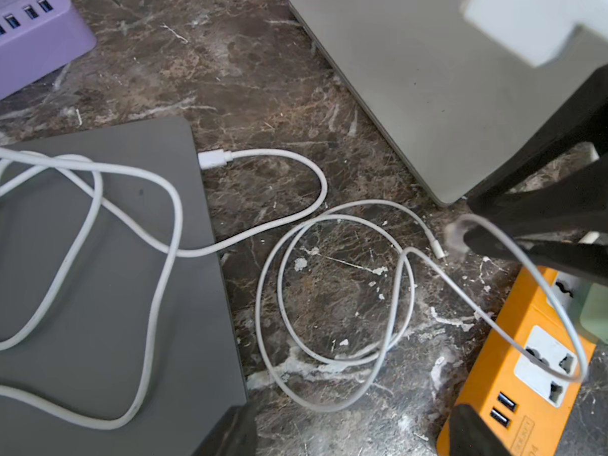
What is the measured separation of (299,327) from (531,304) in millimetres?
150

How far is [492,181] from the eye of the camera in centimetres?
15.3

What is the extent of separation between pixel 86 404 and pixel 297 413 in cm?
11.4

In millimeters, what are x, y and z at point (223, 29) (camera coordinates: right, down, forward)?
(-63, -151, 288)

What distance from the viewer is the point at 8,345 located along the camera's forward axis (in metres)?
0.20

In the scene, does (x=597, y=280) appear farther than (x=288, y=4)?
No

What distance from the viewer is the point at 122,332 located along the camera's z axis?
20.9 cm

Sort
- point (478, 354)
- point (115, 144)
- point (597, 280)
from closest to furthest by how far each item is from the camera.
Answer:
point (597, 280) < point (478, 354) < point (115, 144)

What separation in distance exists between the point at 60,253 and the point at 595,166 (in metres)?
0.27

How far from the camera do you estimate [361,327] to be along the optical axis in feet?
0.73

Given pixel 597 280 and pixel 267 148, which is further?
pixel 267 148

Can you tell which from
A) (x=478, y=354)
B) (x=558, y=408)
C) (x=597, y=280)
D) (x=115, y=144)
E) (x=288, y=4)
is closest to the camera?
(x=597, y=280)

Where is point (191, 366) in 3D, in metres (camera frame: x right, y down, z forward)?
(-0.063, 0.075, 0.204)

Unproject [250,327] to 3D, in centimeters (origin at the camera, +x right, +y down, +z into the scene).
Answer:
(-3.3, 6.0, 22.3)

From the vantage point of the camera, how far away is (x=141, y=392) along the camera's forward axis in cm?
19.2

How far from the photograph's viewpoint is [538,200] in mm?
120

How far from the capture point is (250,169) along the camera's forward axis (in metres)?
0.25

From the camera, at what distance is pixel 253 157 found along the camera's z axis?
0.26 meters

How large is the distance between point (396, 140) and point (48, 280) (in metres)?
0.24

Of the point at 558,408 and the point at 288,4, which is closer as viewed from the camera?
the point at 558,408

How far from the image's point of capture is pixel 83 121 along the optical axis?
262mm

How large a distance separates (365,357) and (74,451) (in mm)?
164

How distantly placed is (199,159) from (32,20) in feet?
0.44
